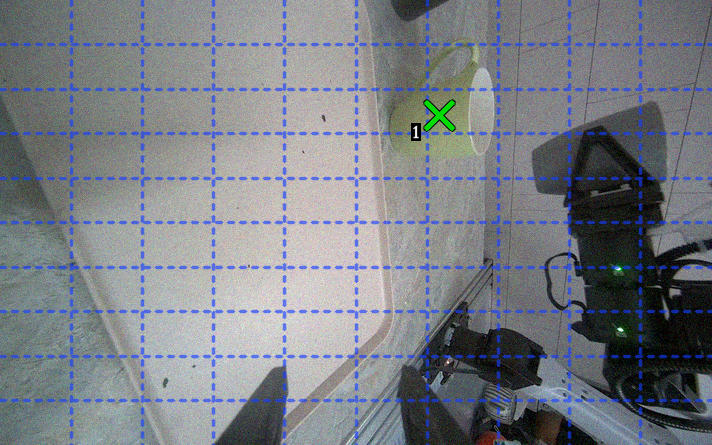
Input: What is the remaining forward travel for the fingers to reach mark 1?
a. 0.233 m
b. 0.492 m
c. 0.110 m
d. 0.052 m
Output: a
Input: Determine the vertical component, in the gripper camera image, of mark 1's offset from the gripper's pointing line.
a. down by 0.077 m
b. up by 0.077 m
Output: b
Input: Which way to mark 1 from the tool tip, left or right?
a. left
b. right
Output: b
